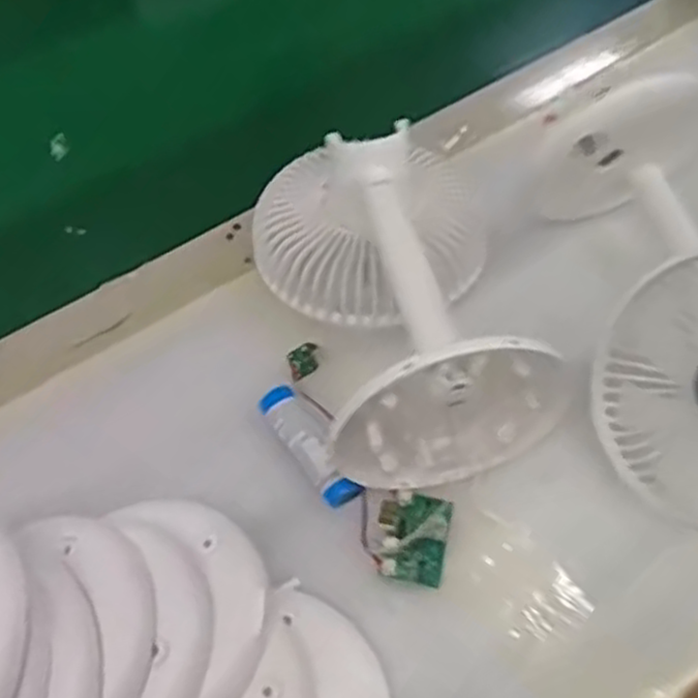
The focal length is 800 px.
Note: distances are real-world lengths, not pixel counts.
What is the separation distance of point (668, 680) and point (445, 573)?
0.109 m

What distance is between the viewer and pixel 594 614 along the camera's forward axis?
1.226ft

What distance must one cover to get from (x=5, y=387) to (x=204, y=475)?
0.399 ft

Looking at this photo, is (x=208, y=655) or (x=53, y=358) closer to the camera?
(x=208, y=655)

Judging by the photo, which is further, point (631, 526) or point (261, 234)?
point (261, 234)

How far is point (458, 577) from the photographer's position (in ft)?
1.260

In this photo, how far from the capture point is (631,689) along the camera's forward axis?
14.08 inches

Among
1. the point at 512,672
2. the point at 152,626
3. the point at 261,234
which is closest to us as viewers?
the point at 152,626

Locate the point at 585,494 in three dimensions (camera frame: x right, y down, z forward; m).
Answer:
(0.116, 0.072, 0.392)

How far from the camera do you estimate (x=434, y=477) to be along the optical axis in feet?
1.296

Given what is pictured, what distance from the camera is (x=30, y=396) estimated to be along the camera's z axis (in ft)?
1.370

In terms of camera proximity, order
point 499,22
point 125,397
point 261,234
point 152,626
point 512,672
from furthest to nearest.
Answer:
point 499,22
point 261,234
point 125,397
point 512,672
point 152,626

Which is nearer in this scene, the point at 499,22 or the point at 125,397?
the point at 125,397

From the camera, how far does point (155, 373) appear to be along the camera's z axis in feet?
1.366

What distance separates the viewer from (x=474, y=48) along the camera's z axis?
0.633m

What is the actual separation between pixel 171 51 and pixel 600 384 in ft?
1.523

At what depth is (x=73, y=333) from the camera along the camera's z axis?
440 millimetres

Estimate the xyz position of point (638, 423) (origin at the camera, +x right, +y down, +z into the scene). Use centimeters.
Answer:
(14.6, 3.8, 40.2)

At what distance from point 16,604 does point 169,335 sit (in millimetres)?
178

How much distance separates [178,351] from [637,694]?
27.6cm

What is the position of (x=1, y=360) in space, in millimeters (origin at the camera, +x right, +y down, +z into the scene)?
(-188, 6, 433)

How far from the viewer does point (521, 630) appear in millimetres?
375

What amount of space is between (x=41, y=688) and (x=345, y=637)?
0.129m
